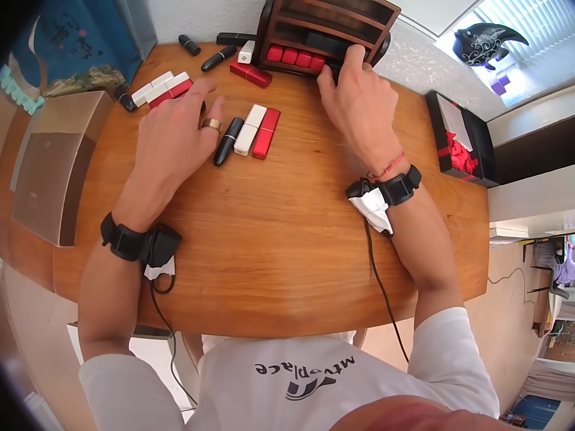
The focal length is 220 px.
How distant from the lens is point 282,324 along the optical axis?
0.283 meters

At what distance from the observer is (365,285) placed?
0.315 meters

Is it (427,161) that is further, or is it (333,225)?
(427,161)

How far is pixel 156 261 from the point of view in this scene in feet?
0.726

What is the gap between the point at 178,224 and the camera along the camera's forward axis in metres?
0.270

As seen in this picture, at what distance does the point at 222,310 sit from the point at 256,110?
27.8cm

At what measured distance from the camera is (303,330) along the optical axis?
0.288 meters

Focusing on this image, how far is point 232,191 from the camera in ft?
0.948

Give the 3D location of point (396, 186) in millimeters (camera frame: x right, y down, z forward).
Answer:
(136, -37, 252)

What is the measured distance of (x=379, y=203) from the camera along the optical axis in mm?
277

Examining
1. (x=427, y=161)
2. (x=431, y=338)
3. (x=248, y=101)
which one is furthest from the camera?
(x=427, y=161)

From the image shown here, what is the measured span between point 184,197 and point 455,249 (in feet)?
1.726

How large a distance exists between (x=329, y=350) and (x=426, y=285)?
174mm

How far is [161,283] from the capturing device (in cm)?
24.8

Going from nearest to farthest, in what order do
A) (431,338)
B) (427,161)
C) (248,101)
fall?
(431,338), (248,101), (427,161)

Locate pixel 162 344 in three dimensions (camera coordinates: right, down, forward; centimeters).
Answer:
(-31.7, 31.4, 41.1)

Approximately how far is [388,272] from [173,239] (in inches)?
12.34

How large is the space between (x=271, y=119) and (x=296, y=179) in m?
0.094

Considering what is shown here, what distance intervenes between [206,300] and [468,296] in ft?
1.853

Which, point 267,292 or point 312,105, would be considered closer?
point 267,292

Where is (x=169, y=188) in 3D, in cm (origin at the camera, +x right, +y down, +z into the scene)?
(-12.7, -2.8, 21.1)

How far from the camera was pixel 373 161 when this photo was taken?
250mm

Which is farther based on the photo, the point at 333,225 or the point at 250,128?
the point at 333,225
